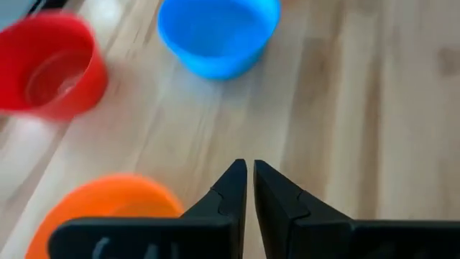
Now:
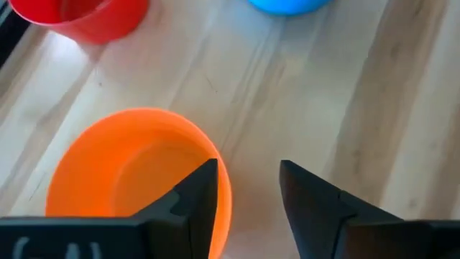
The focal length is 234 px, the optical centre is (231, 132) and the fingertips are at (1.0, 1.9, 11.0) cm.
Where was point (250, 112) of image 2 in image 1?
[205, 163]
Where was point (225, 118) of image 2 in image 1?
[184, 172]
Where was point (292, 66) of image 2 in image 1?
[235, 118]
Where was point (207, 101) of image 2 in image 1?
[166, 160]
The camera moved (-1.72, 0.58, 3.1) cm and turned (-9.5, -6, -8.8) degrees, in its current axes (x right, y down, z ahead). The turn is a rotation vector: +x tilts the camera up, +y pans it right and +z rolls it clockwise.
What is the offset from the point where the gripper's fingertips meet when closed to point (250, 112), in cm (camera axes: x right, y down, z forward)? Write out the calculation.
In image 1: (205, 163)
Lens distortion: small
Without the rotation = (205, 163) rotated by (9.5, 6, 8.8) degrees = (228, 122)
Shift in x = 228 - 250 = -22 px
Pixels from centre = 228 - 231 = -3 px
Depth = (focal length * move right - pixels from centre * move ahead) / shift = (234 * (-1.72) - (-3) * 3.1) / (-22) = (-402.48 - (-9.3)) / (-22) = -393.18 / (-22) = 17.9 cm
Right of the camera = (x - centre x) * depth / focal length = (250 - 231) * 17.9 / 234 = 1.5 cm
Down from the camera = (y - centre y) * depth / focal length = (112 - 132) * 17.9 / 234 = -1.5 cm
Offset = (right, down, depth) - fingertips = (1.5, -1.5, 17.9) - (1.0, 1.9, 11.0) = (0.5, -3.4, 6.9) cm
Between the fingers? no
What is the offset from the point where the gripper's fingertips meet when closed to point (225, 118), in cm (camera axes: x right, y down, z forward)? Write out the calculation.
In image 1: (184, 172)
Lens distortion: small
Without the rotation = (184, 172) rotated by (9.5, 6, 8.8) degrees = (207, 127)
Shift in x = 207 - 225 = -18 px
Pixels from centre = 207 - 231 = -24 px
Depth = (focal length * move right - pixels from centre * move ahead) / shift = (234 * (-1.72) - (-24) * 3.1) / (-18) = (-402.48 - (-74.4)) / (-18) = -328.08 / (-18) = 18.2 cm
Right of the camera = (x - centre x) * depth / focal length = (225 - 231) * 18.2 / 234 = -0.5 cm
Down from the camera = (y - centre y) * depth / focal length = (118 - 132) * 18.2 / 234 = -1.1 cm
Offset = (right, down, depth) - fingertips = (-0.5, -1.1, 18.2) - (1.0, 1.9, 11.0) = (-1.5, -3.0, 7.2) cm
Between the fingers? no
